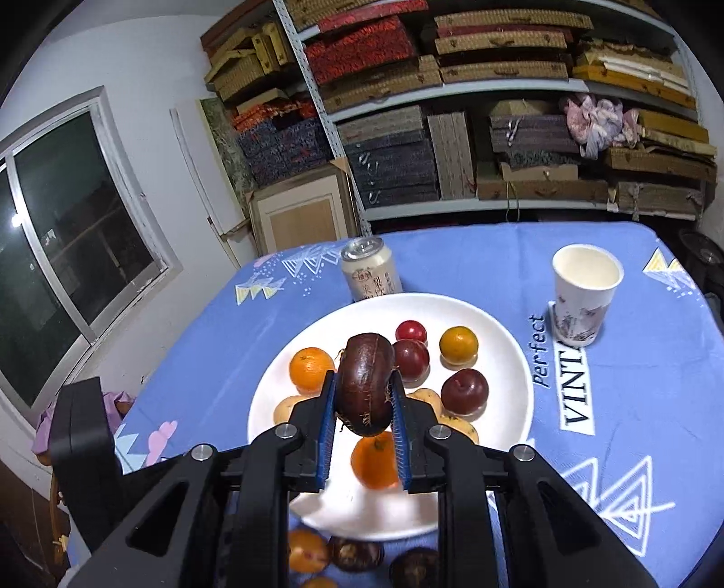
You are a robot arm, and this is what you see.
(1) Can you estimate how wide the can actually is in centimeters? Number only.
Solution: 6.0
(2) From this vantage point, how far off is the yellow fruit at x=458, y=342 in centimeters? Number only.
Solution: 23.8
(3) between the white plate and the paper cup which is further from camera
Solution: paper cup
